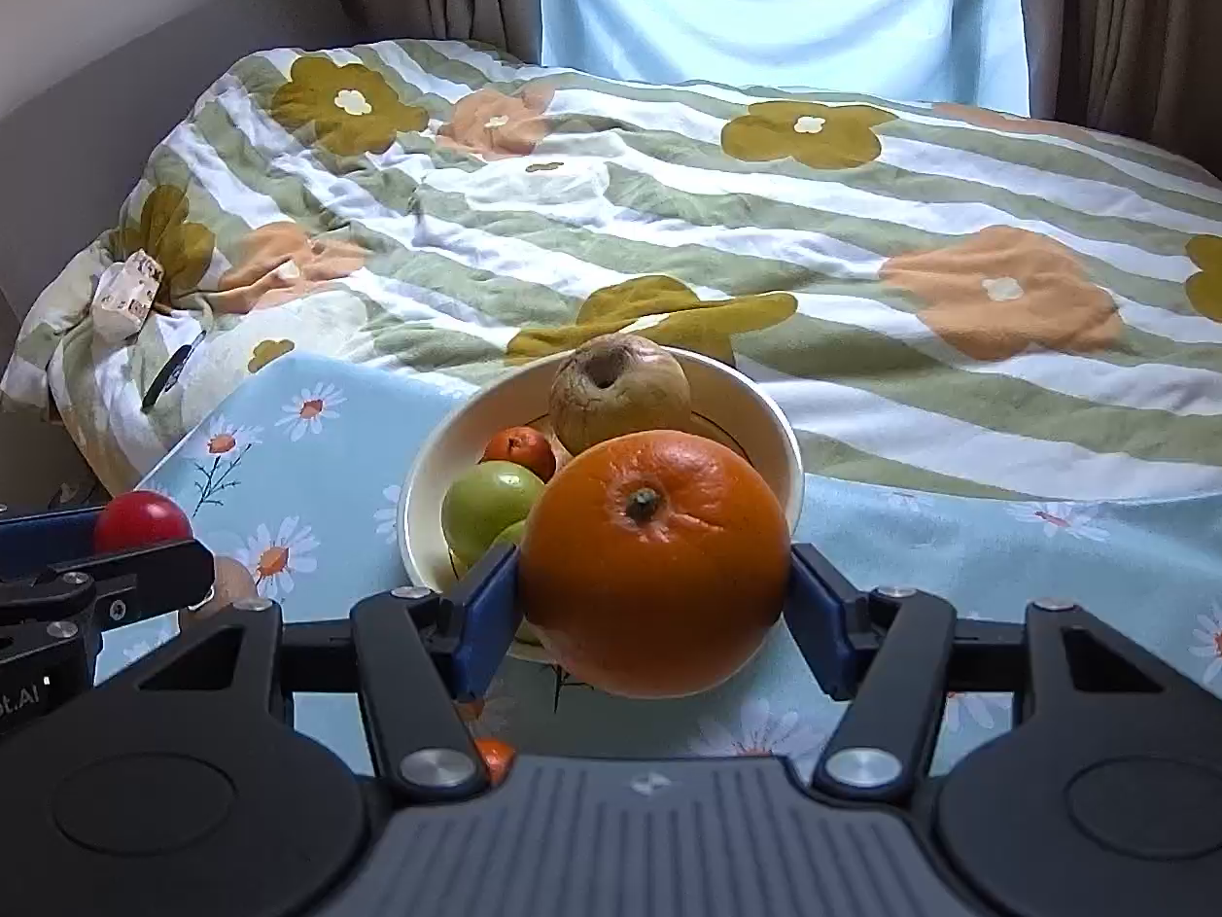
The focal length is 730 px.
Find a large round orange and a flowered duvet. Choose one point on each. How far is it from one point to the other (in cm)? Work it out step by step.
Large round orange: pixel (656, 545), depth ~ 11.7 cm
Flowered duvet: pixel (975, 303), depth ~ 73.1 cm
Offset in the image plane ~ 37.5 cm
Depth offset = 73.1 - 11.7 = 61.4 cm
Straight-line distance = sqrt(offset in the image plane**2 + depth offset**2) = sqrt(37.5**2 + 61.4**2) = 71.9 cm
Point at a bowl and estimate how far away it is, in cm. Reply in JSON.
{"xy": [732, 413], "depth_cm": 38.4}
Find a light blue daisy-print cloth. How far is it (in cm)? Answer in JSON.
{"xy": [289, 478], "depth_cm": 41.8}
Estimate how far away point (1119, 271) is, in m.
0.749
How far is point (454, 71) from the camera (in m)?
1.437
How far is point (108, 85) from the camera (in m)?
1.016
